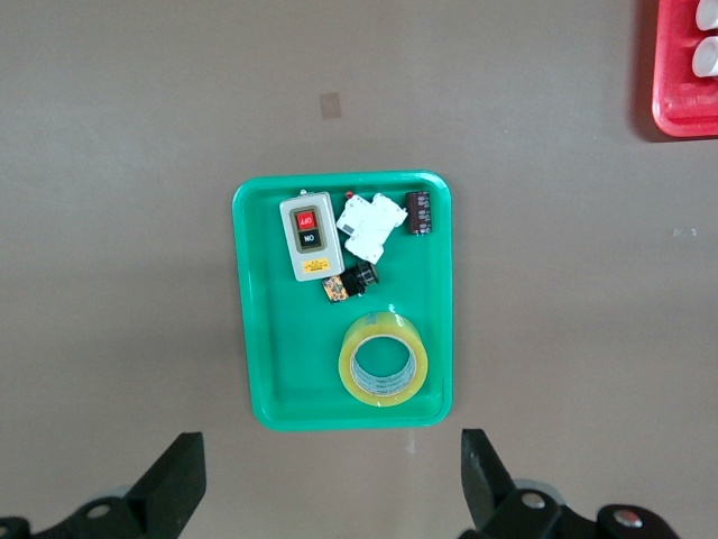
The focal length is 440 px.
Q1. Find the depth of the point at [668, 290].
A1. about 56.8cm

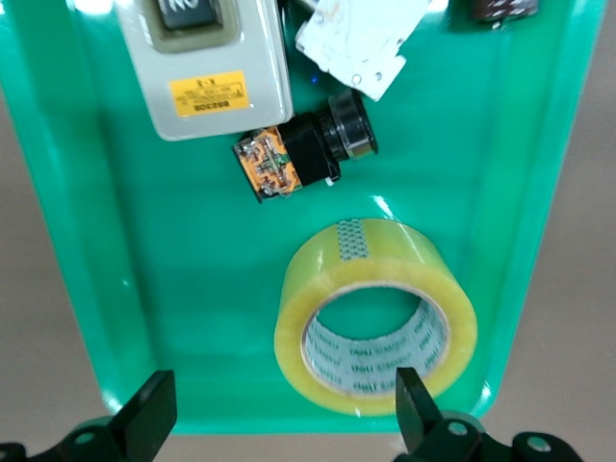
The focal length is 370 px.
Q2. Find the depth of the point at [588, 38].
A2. about 16.0cm

